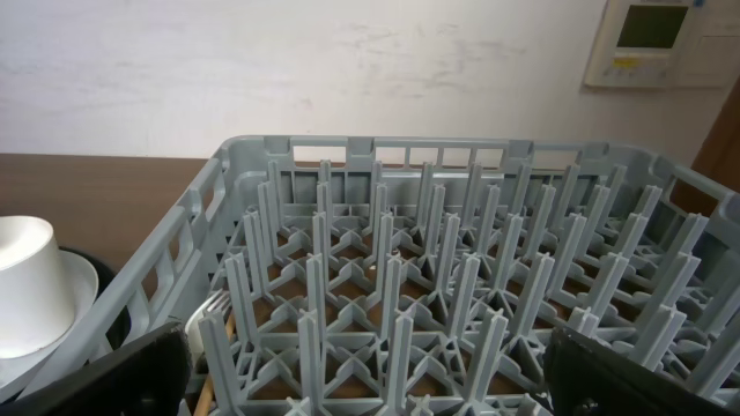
Q: does the gripper need to shift left to line up with the cream-white cup
Reply YES or NO.
A: YES.
Q: How far forward is the cream-white cup, measured from the fingertips along where the gripper points?
A: 5.0 inches.
